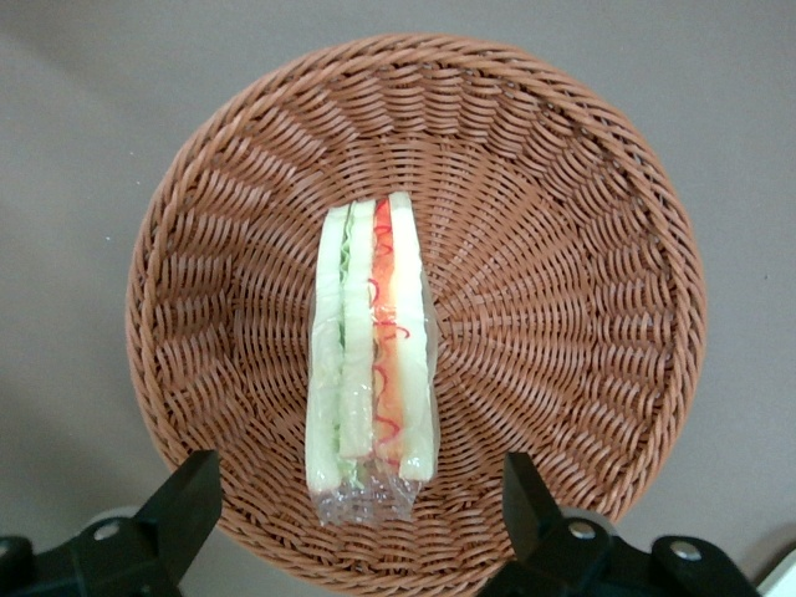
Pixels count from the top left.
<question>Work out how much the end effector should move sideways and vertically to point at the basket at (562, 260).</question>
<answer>Right 10.6 centimetres / up 5.8 centimetres</answer>
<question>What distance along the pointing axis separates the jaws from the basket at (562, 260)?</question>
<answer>~12.4 centimetres</answer>
